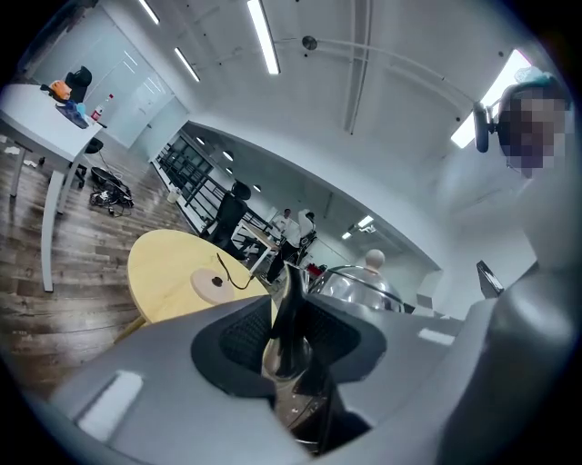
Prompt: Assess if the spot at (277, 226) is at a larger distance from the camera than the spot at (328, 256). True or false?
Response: False.

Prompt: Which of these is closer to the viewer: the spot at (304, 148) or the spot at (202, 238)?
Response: The spot at (202, 238).

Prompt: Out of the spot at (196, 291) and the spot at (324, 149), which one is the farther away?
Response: The spot at (324, 149).

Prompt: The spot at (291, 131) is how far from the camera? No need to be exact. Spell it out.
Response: Two hundred fifty centimetres.

